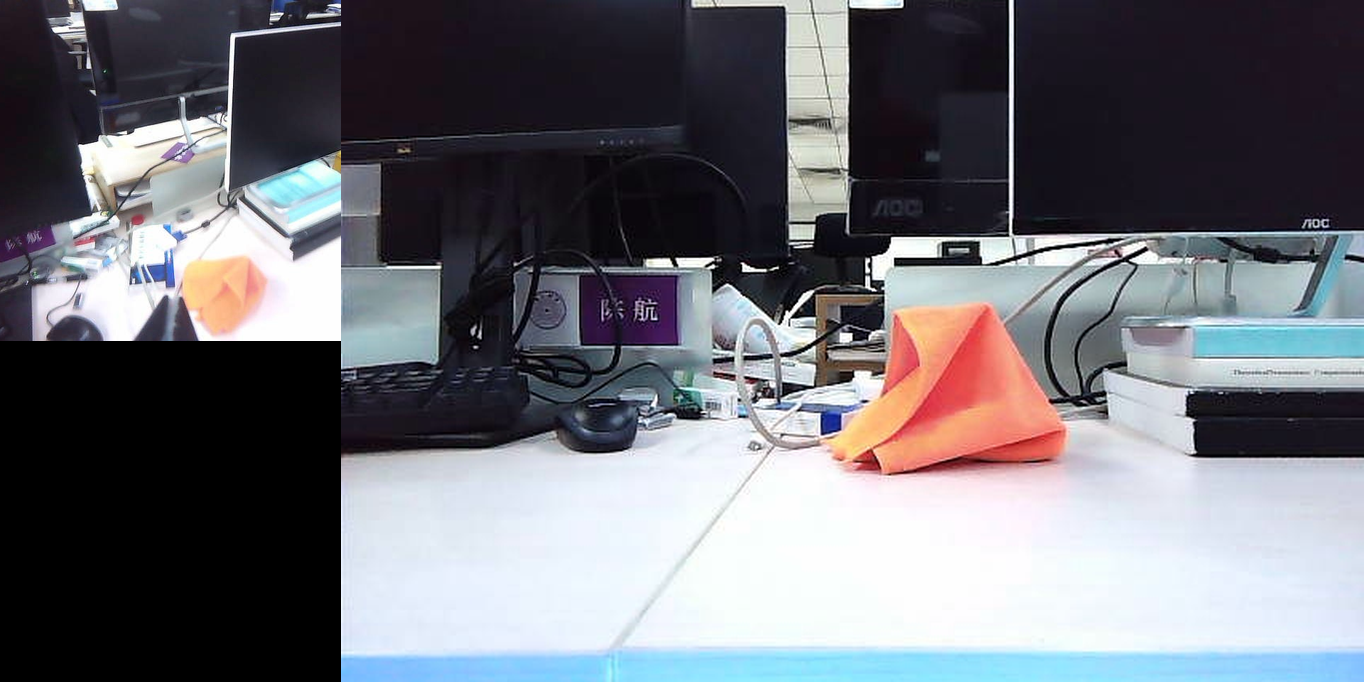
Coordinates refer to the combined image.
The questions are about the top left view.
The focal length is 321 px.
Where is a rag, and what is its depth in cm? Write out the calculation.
Position in the image: (223, 291)
Edge pixels: (195, 260), (248, 315)
Size in pixels = sqrt((248 - 195)^2 + (315 - 260)^2) = 76 px
True size ≈ 15.2 cm
Depth = focal length * true size / size in pixels = 321 * 15.2 / 76 = 64.2 cm
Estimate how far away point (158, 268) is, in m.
0.721
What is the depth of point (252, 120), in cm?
63.7
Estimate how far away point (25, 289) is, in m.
0.687
